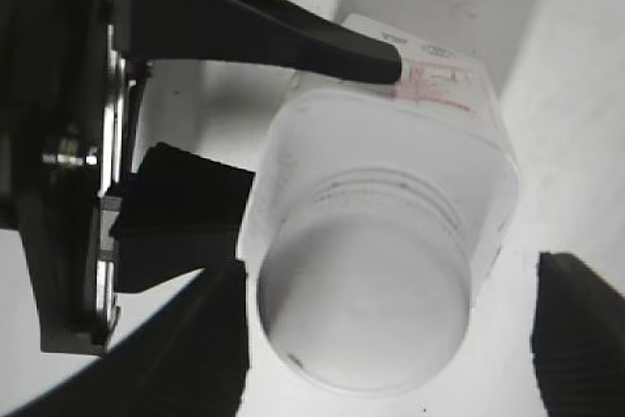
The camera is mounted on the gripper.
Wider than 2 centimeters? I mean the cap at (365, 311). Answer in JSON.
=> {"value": true}
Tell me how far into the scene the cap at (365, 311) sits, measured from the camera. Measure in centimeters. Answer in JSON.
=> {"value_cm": 11.7}
